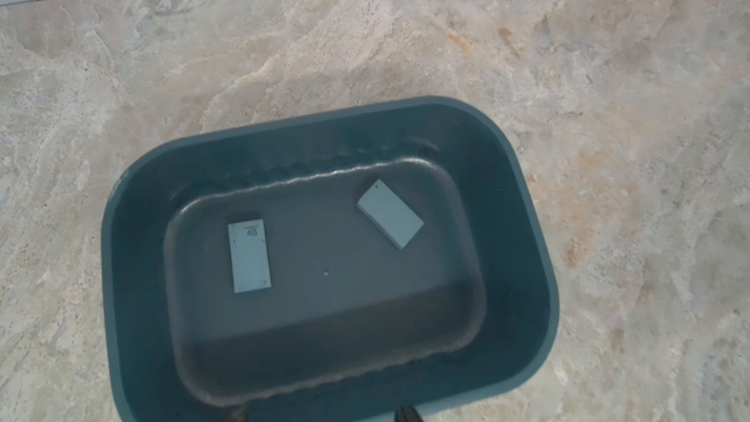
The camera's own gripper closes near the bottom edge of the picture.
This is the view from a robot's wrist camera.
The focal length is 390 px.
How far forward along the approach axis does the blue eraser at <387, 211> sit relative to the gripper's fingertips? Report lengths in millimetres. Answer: 182 millimetres
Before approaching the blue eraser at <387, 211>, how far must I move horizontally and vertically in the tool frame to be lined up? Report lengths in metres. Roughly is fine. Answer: 0.04 metres to the right, then 0.04 metres down
